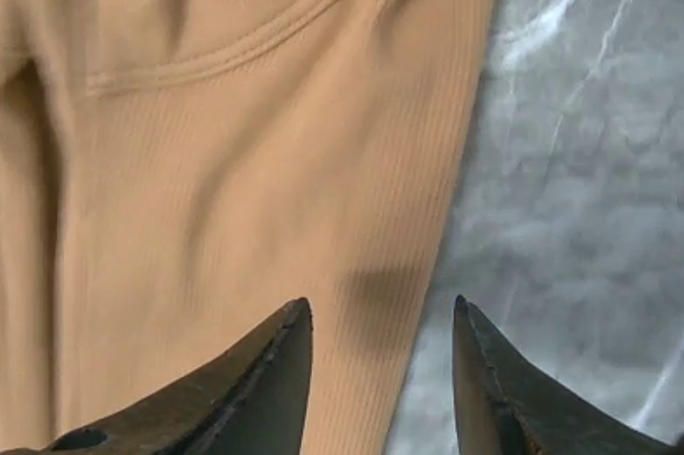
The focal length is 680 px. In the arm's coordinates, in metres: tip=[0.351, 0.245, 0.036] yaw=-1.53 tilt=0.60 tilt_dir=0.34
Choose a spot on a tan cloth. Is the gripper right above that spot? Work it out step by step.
Tan cloth: pixel (160, 64)
Spot straight below the gripper: (400, 285)
Error right in the image ≈ -0.058 m
Error up in the image ≈ 0.053 m
Image right, in the arm's axes = (cos(yaw), sin(yaw)) = (cos(-1.53), sin(-1.53)) = (0.041, -0.999)
Image up, in the arm's axes = (-sin(yaw), cos(yaw)) = (0.999, 0.041)
Move = error right × image right + error up × image up = -0.058 × (0.041, -0.999) + 0.053 × (0.999, 0.041) = (0.051, 0.060) m
Target = tip + move = (0.351, 0.245) + (0.051, 0.060) = (0.402, 0.305) m
Distance to move = √(0.051² + 0.060²) = 0.079 m
Lined up (within 0.02 m)? 0.079 ≥ 0.02, so no
